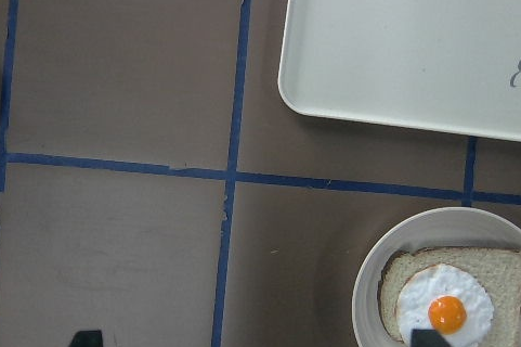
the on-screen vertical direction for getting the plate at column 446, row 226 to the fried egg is down
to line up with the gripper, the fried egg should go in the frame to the left.
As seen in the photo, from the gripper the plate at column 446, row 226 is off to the right.
